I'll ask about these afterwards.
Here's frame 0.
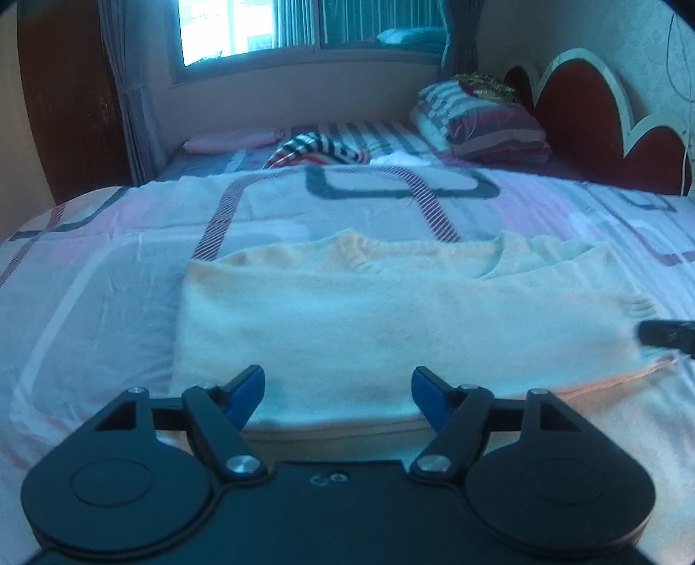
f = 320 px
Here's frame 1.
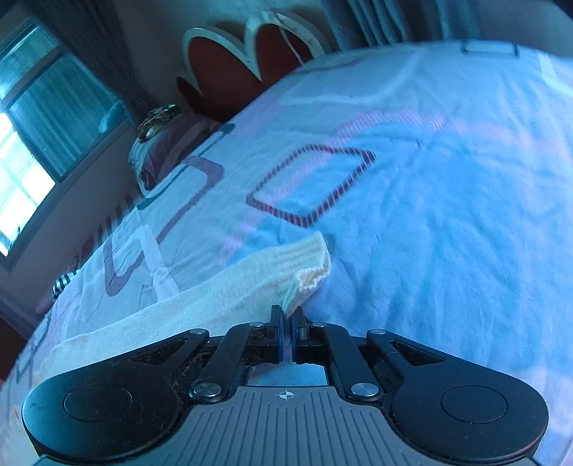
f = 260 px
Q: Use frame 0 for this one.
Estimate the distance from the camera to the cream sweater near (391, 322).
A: about 21.5cm
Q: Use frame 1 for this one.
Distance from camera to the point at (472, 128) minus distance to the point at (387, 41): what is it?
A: about -26.5cm
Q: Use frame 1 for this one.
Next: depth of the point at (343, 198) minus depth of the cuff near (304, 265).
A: about 2.9cm
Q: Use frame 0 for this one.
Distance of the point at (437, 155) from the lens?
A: about 124.5cm
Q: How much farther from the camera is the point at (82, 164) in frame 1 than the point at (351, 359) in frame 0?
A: 128.3cm
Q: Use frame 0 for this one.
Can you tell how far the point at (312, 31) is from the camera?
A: about 139.6cm
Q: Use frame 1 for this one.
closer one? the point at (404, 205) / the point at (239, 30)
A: the point at (404, 205)
